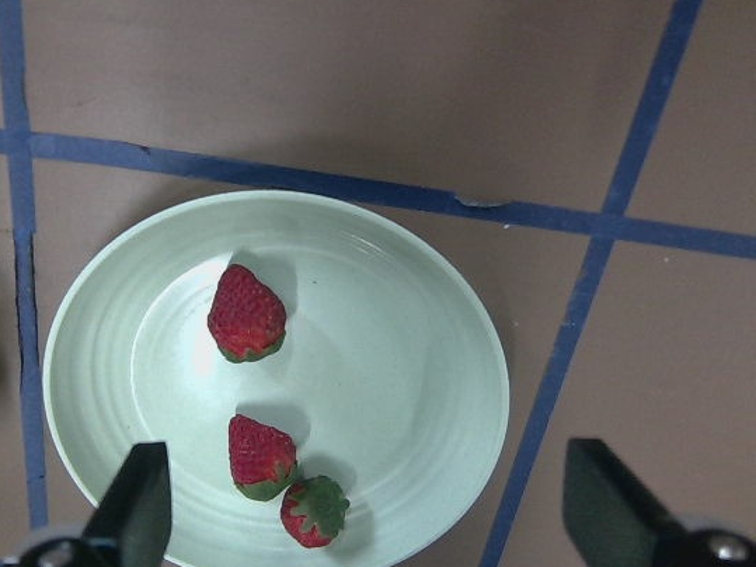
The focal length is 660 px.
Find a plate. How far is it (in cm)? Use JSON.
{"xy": [386, 386], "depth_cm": 29.4}
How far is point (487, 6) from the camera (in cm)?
23.1
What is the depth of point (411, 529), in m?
0.311
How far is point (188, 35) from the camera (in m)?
0.239
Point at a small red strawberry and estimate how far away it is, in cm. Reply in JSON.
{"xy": [314, 503], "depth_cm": 29.9}
